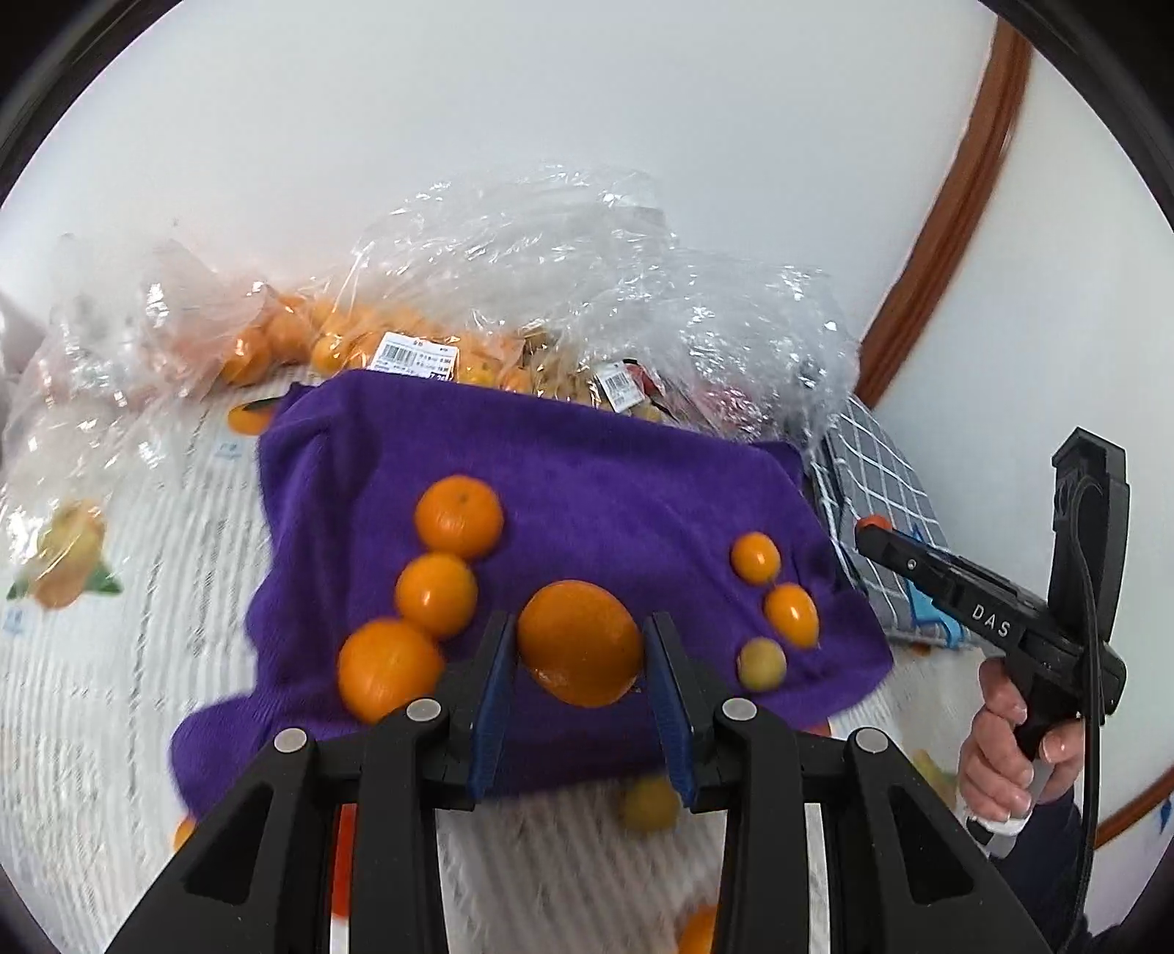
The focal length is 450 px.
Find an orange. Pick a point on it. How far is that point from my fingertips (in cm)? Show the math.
Where the fingertips would meet: at (579, 624), depth ≈ 13.1 cm
Orange: at (580, 643), depth ≈ 10.7 cm
Ahead = object depth - fingertip depth = 10.7 - 13.1 = -2.4 cm
Right of the fingertips ≈ 0.0 cm
Down from the fingertips ≈ -0.1 cm
Total distance = √(ahead² + right² + down²) = √((-2.4)² + 0.0² + (-0.1)²) = 2.4 cm
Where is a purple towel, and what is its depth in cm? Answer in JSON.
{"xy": [625, 505], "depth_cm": 28.9}
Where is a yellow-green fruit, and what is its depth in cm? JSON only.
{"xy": [760, 660], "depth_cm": 20.9}
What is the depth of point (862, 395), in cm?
61.5
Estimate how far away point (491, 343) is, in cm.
30.7
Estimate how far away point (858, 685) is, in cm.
20.6
